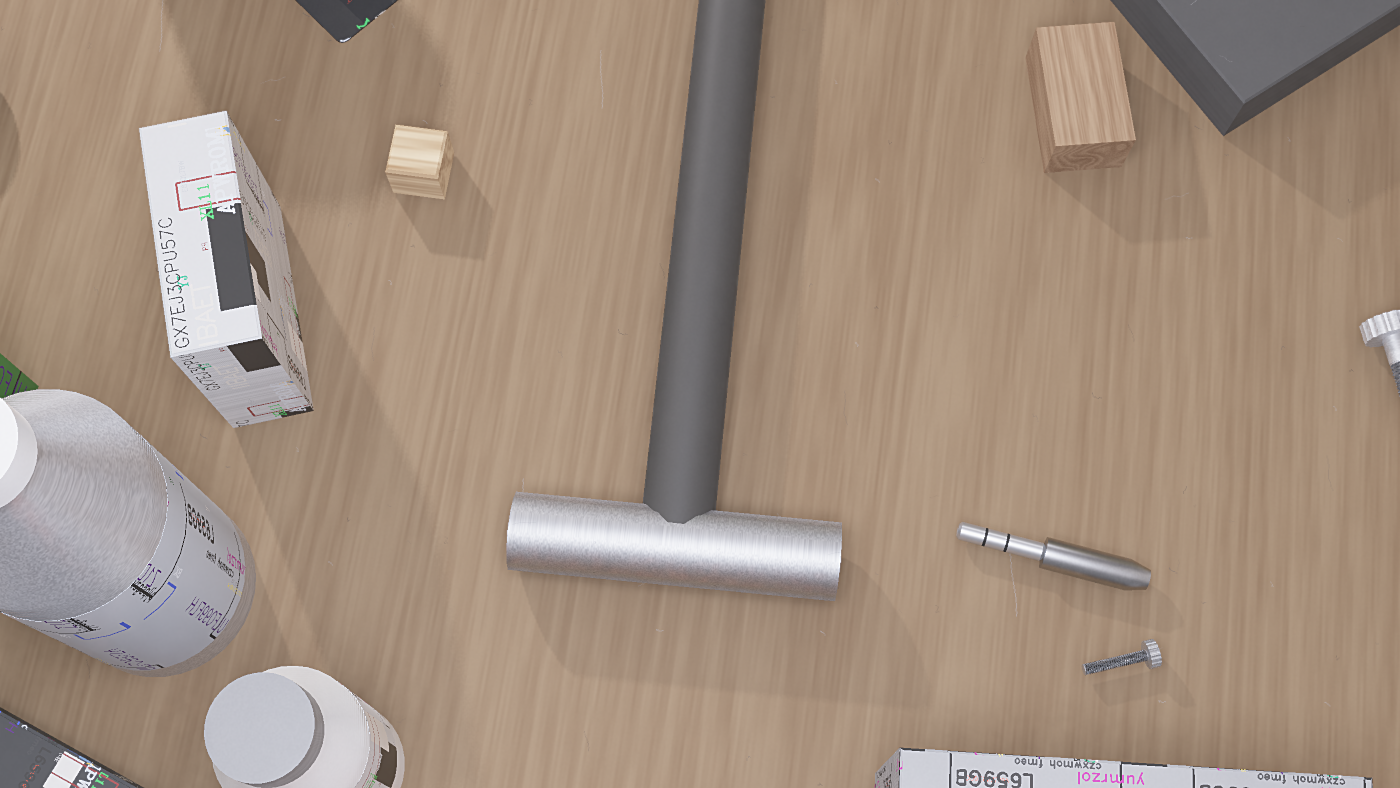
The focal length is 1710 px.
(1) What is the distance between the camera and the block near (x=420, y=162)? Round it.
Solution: The camera is 24 in from the block near (x=420, y=162).
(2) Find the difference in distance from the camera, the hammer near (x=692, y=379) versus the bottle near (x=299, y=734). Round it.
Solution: That's about 5 in.
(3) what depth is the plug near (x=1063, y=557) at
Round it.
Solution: Estimated at 23 in.
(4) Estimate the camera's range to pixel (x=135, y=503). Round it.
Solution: Approximately 18 in.
